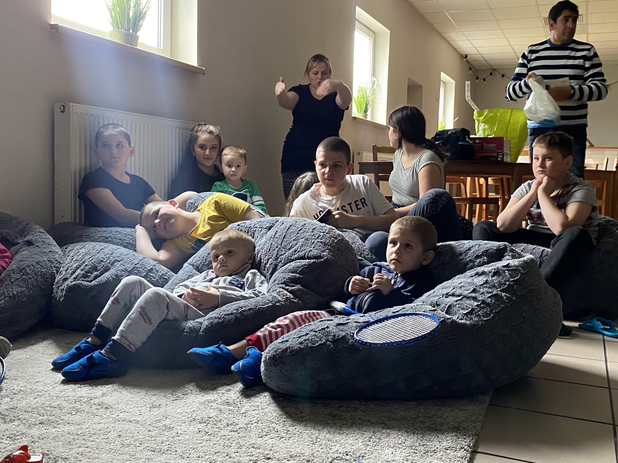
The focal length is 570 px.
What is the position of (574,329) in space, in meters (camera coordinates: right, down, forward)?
(1.04, 0.38, 2.19)

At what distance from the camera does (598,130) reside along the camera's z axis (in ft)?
30.1

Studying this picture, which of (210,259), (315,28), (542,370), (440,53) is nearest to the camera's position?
(542,370)

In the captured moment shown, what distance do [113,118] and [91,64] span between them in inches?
10.1

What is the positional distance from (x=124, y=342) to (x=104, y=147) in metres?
1.31

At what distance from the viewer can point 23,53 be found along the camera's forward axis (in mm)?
2345

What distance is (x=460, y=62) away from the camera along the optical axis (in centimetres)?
895

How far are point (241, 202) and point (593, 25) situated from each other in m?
6.30

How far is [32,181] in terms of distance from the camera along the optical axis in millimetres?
2451

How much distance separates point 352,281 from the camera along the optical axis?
183 centimetres

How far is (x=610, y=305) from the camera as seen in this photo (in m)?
2.30

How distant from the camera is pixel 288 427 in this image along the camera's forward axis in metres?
1.22

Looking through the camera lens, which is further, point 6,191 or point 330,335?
point 6,191

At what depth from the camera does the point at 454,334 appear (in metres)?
1.35

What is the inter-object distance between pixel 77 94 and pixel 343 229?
1377 millimetres

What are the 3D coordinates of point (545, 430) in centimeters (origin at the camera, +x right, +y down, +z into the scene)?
(52, 44, 125)

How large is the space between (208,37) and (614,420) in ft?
9.38

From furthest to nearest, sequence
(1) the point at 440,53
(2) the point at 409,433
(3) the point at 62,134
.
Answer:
1. (1) the point at 440,53
2. (3) the point at 62,134
3. (2) the point at 409,433

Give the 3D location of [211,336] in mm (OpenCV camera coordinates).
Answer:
(-279, 302, 1639)

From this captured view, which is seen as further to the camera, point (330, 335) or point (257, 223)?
point (257, 223)

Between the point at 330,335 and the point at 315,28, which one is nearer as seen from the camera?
the point at 330,335

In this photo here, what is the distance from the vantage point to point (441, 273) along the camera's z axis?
1.76 meters

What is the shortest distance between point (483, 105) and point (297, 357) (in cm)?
963
